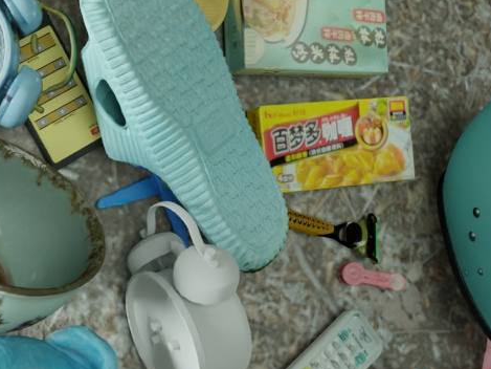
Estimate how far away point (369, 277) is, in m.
0.84
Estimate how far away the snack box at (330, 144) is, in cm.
83.8
